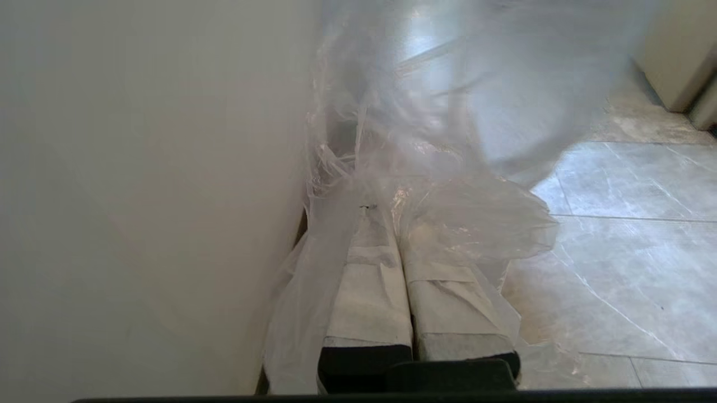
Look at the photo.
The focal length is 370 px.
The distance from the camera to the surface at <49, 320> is 0.299 meters.
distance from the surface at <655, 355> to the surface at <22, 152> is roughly 1.060 meters
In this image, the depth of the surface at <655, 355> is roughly 0.772 meters.
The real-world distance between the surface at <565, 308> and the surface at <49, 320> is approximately 0.935 meters.
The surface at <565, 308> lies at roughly 0.854 meters from the camera.
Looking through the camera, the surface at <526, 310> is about 0.850 meters away.
